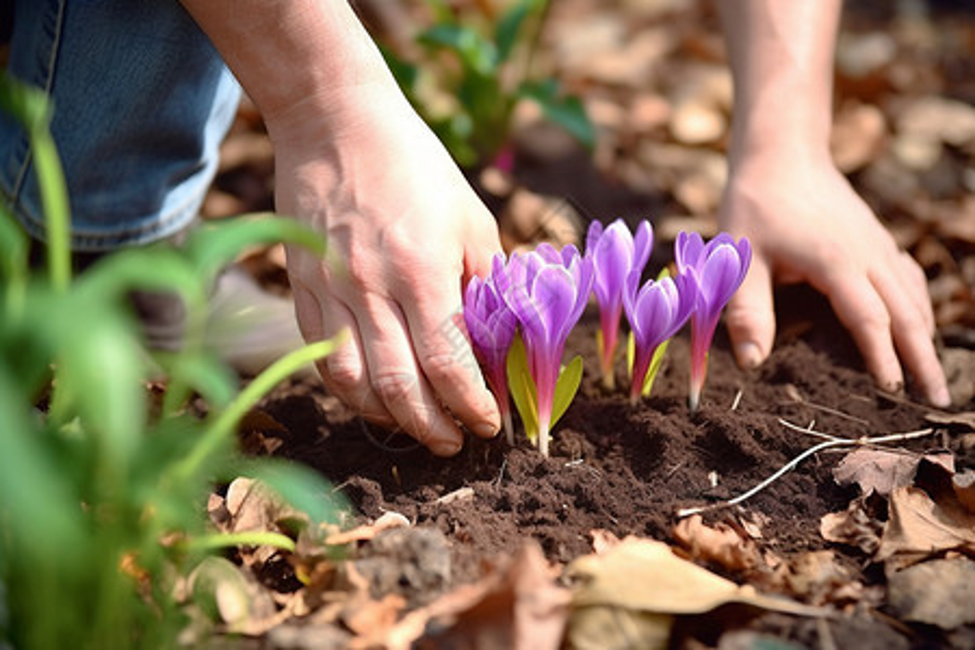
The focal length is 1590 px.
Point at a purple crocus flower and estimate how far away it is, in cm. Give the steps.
Location: (547, 315)
Edges: (542, 453), (547, 243)
Size in the image = √((547 − 542)² + (453 − 243)²) = 210 px
Real size ≈ 8.6 cm
Distance = focal length × real size ÷ size in the image = 1590 × 8.6 ÷ 210 = 65.1 cm
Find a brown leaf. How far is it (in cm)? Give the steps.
Location: (659, 583)
Edges: (566, 570), (817, 612)
Size in the image = √((817 − 566)² + (612 − 570)²) = 254 px
Real size ≈ 9.2 cm
Distance = focal length × real size ÷ size in the image = 1590 × 9.2 ÷ 254 = 57.6 cm
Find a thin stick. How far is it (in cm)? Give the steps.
Location: (802, 458)
Edges: (677, 514), (932, 430)
Size in the image = √((932 − 677)² + (514 − 430)²) = 268 px
Real size ≈ 11.1 cm
Distance = focal length × real size ÷ size in the image = 1590 × 11.1 ÷ 268 = 65.9 cm
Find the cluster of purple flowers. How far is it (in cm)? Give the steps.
Location: (618, 291)
Edges: (473, 347), (748, 263)
Size in the image = √((748 − 473)² + (347 − 263)²) = 288 px
Real size ≈ 12.1 cm
Distance = focal length × real size ÷ size in the image = 1590 × 12.1 ÷ 288 = 66.8 cm
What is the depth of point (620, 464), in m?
0.68
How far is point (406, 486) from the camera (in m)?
0.67
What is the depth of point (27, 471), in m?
0.44
